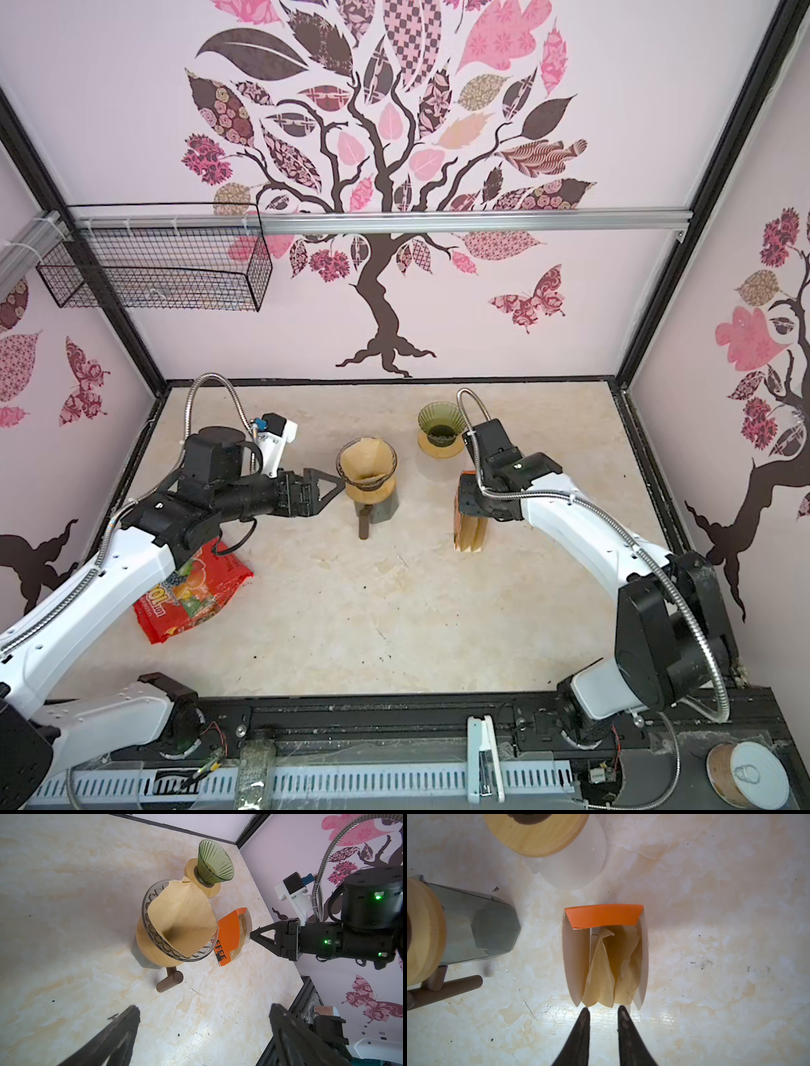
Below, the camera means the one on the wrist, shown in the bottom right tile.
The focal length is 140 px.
(1) How long would a straight line from the orange box at <603, 916> to the filters at <603, 971> be? Tell me briefly.
Solution: approx 0.043m
(2) From where this photo was taken, how far away is the orange box at <603, 916>? Tell me briefly.
Solution: It's about 0.096m away.
(3) What's the z-distance of point <503, 880> from the camera? Tell me briefly.
Solution: The camera is 0.231m from point <503, 880>.
(4) What's the camera depth reading for the filters at <603, 971>? Tell me briefly.
Solution: I'd estimate 0.113m.
(5) In the actual world, point <503, 880> is how far from point <561, 834>? Tell me briefly.
Solution: 0.173m
(6) Which has the larger distance to the camera, point <494, 934> or point <521, 883>? Tell me briefly.
Solution: Point <521, 883> is further away.
